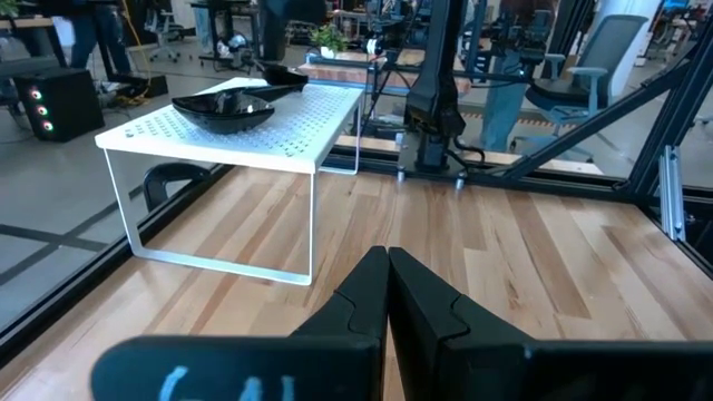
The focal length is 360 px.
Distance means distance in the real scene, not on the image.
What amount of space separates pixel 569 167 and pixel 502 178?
6.76 inches

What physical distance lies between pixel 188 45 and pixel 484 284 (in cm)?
612.8

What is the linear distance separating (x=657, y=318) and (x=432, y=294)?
46.5 cm

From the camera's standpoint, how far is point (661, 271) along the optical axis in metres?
0.47

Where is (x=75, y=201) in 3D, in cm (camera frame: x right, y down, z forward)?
(-173.2, -1.4, 217.7)

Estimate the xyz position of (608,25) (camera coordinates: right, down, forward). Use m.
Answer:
(1.683, -1.201, 2.401)

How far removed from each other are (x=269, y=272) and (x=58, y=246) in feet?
6.49

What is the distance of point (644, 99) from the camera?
54.6cm

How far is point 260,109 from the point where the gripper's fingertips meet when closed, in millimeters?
323

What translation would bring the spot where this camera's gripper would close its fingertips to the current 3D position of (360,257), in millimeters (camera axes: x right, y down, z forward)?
(-8, 51, 356)

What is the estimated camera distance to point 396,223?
538mm

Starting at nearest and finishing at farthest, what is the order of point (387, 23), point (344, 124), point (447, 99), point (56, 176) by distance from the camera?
point (344, 124)
point (447, 99)
point (387, 23)
point (56, 176)

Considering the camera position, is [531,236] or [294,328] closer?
[294,328]

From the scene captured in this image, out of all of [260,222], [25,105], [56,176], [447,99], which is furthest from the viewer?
[25,105]

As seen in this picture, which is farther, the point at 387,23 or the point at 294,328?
the point at 387,23

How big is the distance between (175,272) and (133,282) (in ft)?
0.14

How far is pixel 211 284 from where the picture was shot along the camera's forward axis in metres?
0.41

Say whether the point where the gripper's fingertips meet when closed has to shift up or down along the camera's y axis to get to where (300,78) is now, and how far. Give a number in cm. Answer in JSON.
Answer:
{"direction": "up", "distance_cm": 21.0}

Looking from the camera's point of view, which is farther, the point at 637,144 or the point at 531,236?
the point at 637,144

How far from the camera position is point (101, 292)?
388 millimetres

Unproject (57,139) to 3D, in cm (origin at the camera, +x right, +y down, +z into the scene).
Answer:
(-245.8, -51.9, 290.7)

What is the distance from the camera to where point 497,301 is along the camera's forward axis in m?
0.41

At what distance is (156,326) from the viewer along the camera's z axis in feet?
1.16

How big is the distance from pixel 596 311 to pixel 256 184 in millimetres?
518

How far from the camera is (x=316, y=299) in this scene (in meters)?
0.40

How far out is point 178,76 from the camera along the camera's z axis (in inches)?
179.66

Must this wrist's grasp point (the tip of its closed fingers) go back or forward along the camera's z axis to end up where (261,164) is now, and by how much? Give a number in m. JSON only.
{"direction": "forward", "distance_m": 0.237}
